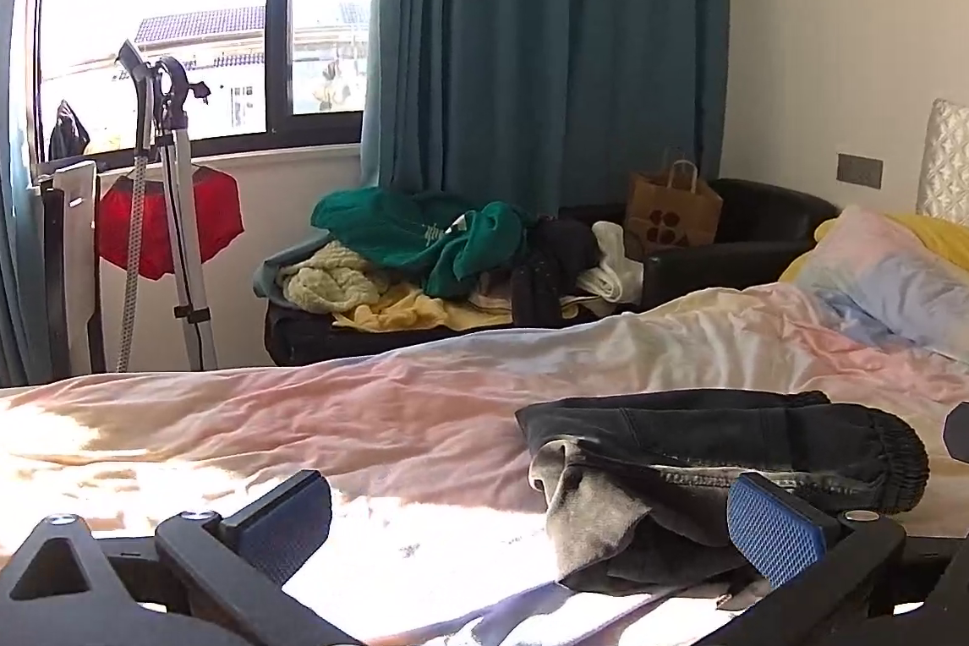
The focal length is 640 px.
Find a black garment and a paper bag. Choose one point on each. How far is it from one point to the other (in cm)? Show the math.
Black garment: pixel (635, 476), depth: about 48.0 cm
Paper bag: pixel (673, 209), depth: about 193.8 cm
Gap across the image: about 61.6 cm
Depth gap = 193.8 - 48.0 = 145.8 cm
Straight-line distance = sqrt(gap across the image^2 + depth gap^2) = sqrt(61.6^2 + 145.8^2) = 158.3 cm
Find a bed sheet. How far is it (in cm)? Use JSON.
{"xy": [438, 541], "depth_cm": 52.9}
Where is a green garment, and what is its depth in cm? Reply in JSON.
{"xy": [400, 232], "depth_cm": 168.8}
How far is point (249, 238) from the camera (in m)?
1.773
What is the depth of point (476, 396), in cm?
77.1
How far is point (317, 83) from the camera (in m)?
1.834
